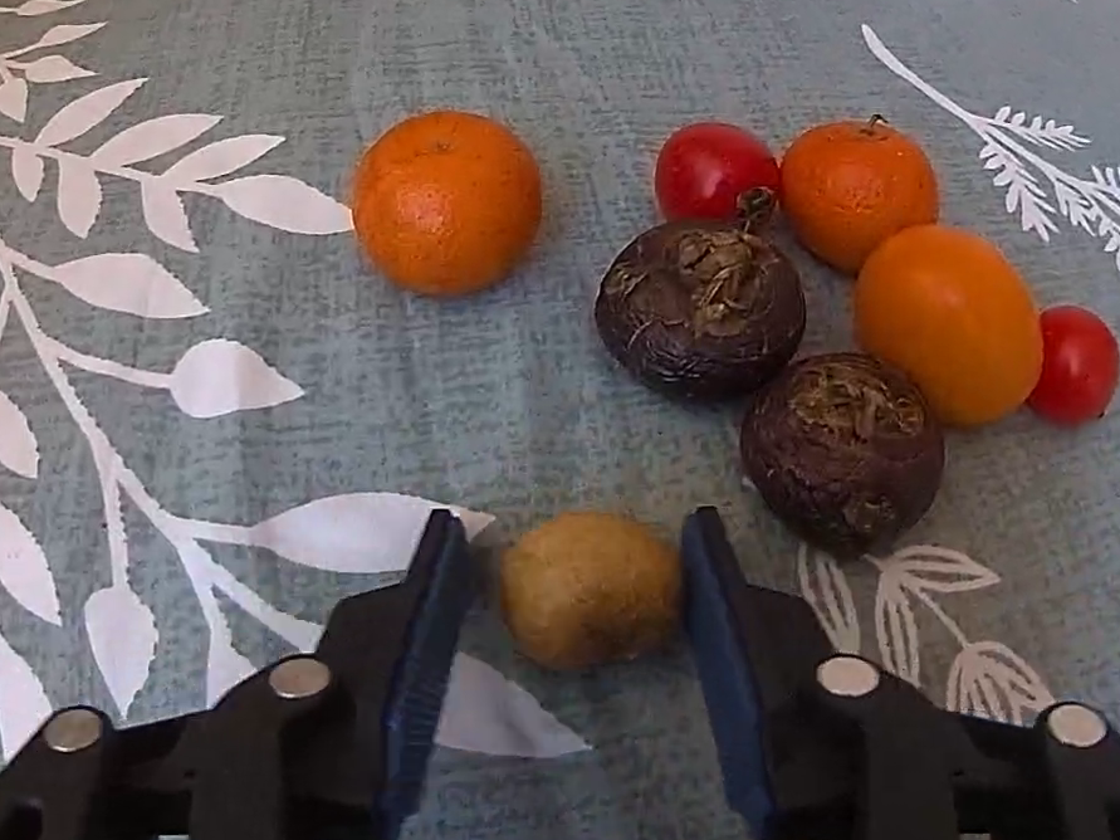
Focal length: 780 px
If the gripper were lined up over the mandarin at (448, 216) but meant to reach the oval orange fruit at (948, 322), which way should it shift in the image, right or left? right
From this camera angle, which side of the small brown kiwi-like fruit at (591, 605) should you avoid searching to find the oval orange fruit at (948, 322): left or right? left
